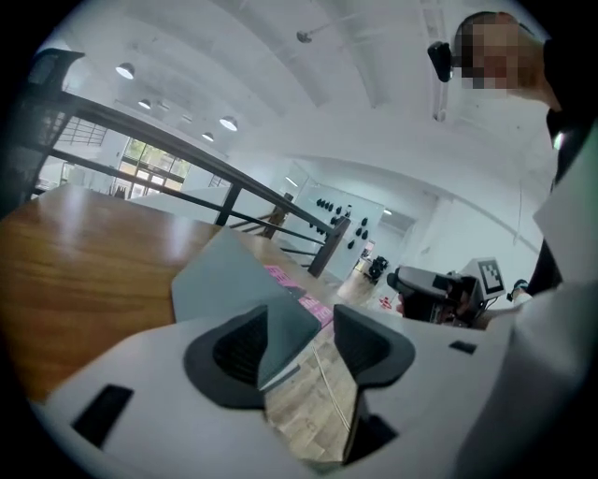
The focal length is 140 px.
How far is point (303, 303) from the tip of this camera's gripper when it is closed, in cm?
24.0

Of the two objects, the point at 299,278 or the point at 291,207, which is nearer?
the point at 299,278

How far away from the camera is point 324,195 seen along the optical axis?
14.959ft

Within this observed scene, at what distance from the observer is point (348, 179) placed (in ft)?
12.822

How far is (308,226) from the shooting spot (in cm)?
442.8

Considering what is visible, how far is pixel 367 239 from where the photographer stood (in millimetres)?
3641

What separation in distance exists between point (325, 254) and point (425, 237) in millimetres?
2193

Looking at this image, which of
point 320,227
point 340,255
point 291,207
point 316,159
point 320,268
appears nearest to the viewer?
point 291,207

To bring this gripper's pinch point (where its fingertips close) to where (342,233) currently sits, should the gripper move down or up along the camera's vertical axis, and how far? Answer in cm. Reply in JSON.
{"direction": "up", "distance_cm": 12.7}

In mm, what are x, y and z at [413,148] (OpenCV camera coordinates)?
(1700, -1342, 1543)

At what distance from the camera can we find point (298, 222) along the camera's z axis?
4.579m

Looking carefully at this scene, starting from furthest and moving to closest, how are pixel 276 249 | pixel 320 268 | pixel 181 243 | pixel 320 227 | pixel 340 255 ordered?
pixel 340 255, pixel 320 268, pixel 320 227, pixel 276 249, pixel 181 243

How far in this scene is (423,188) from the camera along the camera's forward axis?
1.592m

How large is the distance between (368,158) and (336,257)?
2.774 meters

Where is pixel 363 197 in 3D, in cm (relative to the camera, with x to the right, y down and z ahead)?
(189.2, -120.1, 389.3)

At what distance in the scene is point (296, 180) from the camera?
4.335 metres

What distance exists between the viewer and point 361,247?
3.696 meters

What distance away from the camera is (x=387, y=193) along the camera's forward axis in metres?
3.323

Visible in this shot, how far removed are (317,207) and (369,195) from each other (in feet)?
5.555

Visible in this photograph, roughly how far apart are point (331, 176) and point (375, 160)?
2.497 meters

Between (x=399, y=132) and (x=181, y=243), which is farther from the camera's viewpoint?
(x=399, y=132)

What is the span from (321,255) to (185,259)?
1.786m

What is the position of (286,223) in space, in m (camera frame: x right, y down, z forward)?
(-0.432, -0.513, 4.721)

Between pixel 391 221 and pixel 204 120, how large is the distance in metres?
7.647

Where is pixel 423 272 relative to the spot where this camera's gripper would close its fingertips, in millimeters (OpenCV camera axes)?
(171, -4, 52)

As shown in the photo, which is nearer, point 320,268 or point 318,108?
point 320,268

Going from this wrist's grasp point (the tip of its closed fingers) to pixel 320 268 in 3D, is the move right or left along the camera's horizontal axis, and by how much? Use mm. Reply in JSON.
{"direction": "right", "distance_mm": 298}
